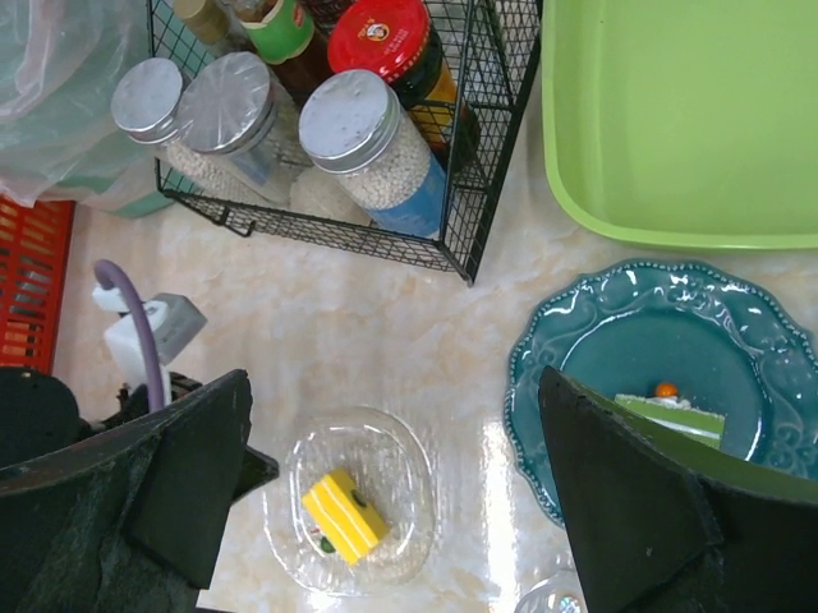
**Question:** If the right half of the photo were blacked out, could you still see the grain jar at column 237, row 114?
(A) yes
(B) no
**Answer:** A

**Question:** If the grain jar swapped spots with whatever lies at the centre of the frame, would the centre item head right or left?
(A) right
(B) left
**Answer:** B

